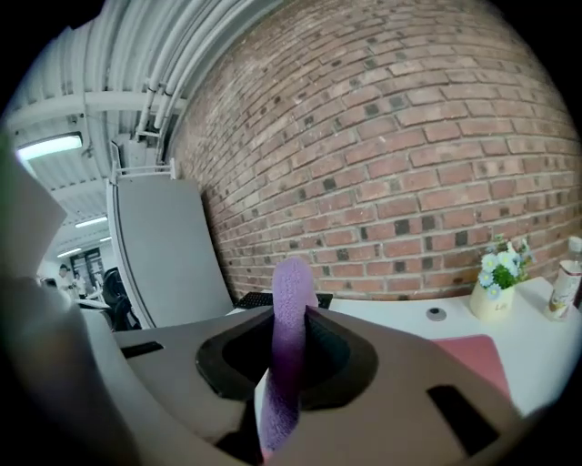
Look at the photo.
nearer of the cloth at (289, 309) and the spot at (293, 151) = The cloth at (289, 309)
nearer of the spot at (218, 138) and the spot at (308, 109) = The spot at (308, 109)
nearer of the spot at (212, 170) and the spot at (354, 145) = The spot at (354, 145)
nearer of the spot at (273, 338) and the spot at (388, 130) = The spot at (273, 338)
distance from the spot at (388, 130) to the cloth at (289, 309) = 47.7 centimeters
distance the spot at (273, 338) to the spot at (308, 109) = 59.3 centimeters
distance the spot at (212, 170) to the spot at (354, 145) = 82.2 centimeters
